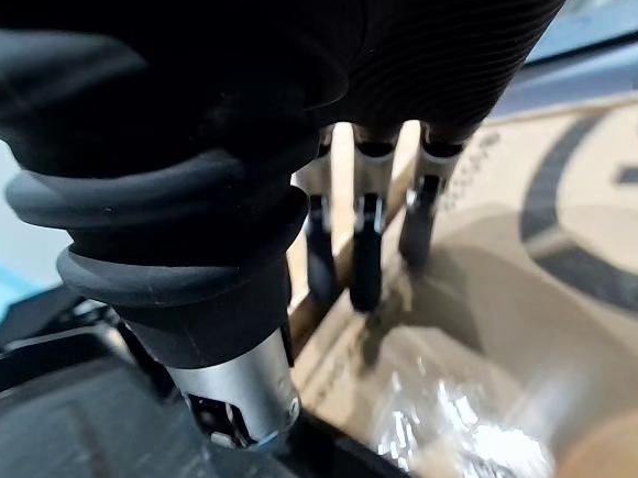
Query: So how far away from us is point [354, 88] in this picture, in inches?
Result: 3.3
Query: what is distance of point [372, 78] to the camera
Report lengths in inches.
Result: 3.1
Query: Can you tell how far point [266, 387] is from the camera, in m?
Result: 0.085
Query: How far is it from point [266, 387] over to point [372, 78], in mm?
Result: 80
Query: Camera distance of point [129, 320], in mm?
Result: 70
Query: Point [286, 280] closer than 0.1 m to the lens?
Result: Yes.
